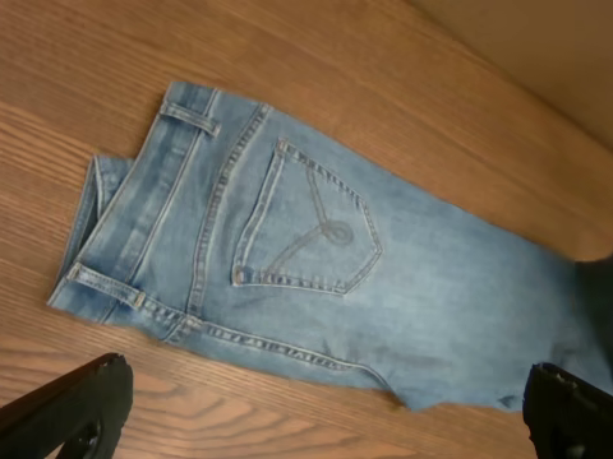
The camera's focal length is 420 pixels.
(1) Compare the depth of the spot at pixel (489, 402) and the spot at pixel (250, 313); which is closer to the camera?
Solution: spot at pixel (250, 313)
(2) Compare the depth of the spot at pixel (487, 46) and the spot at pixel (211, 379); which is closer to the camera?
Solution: spot at pixel (211, 379)
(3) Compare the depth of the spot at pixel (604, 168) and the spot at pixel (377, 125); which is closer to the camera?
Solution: spot at pixel (377, 125)
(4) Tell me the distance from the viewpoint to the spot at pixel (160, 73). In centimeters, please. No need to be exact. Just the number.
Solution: 40
